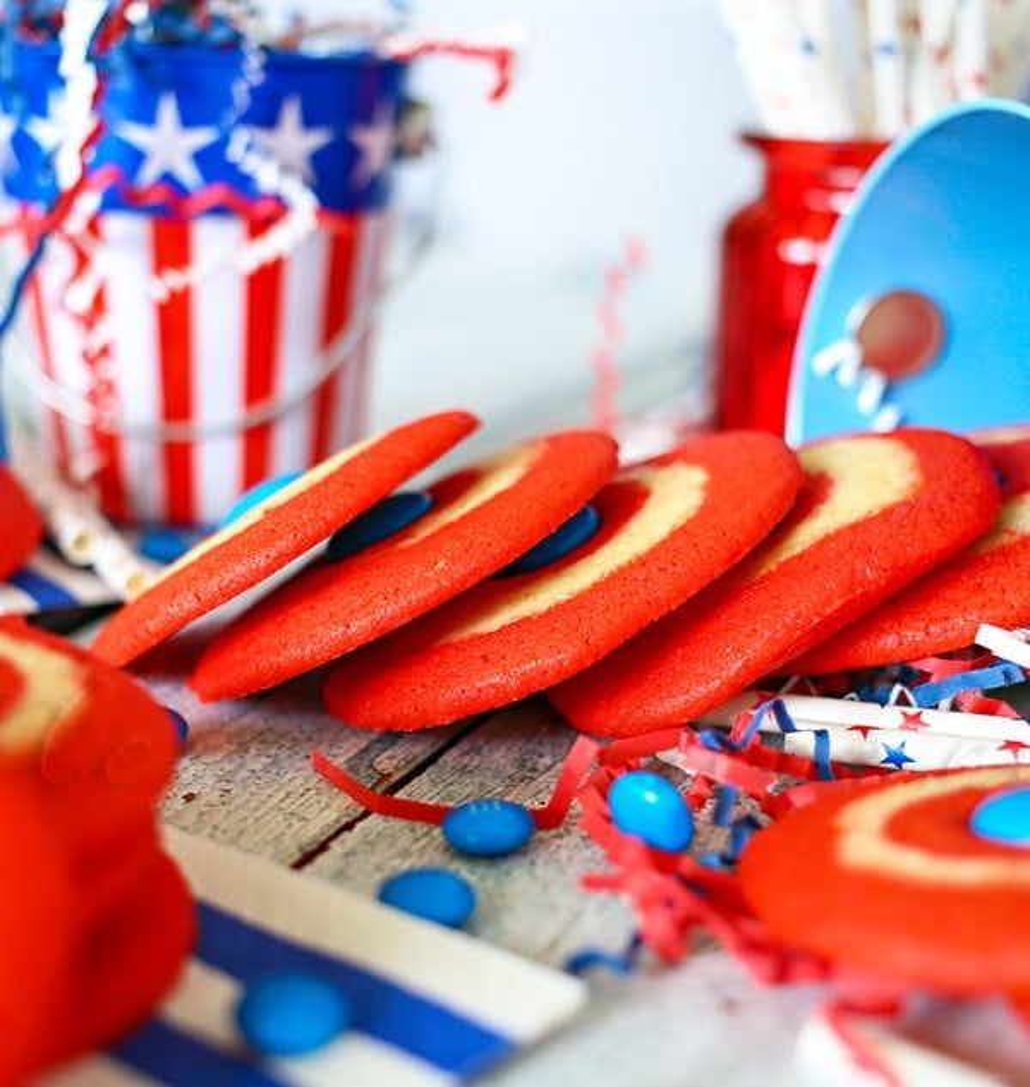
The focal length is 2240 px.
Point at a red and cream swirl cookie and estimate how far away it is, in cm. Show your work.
Location: (575, 589)
Edges: (352, 723), (795, 459)
Apparent span = √((795 − 352)² + (723 − 459)²) = 516 px
True span ≈ 8.5 cm
Distance from the camera = focal length × true span ÷ apparent span = 2240 × 8.5 ÷ 516 = 36.9 cm
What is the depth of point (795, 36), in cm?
47.0
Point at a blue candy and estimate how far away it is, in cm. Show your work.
Location: (292, 1014)
Edges: (236, 1017), (351, 1008)
Apparent span = √((351 − 236)² + (1017 − 1008)²) = 115 px
True span ≈ 1.5 cm
Distance from the camera = focal length × true span ÷ apparent span = 2240 × 1.5 ÷ 115 = 29.2 cm
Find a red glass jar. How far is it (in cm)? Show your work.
Location: (778, 272)
Edges: (730, 426), (816, 141)
Apparent span = √((816 − 730)² + (426 − 141)²) = 298 px
True span ≈ 6.8 cm
Distance from the camera = focal length × true span ÷ apparent span = 2240 × 6.8 ÷ 298 = 51.1 cm
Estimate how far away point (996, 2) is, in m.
0.466
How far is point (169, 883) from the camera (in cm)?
31.3
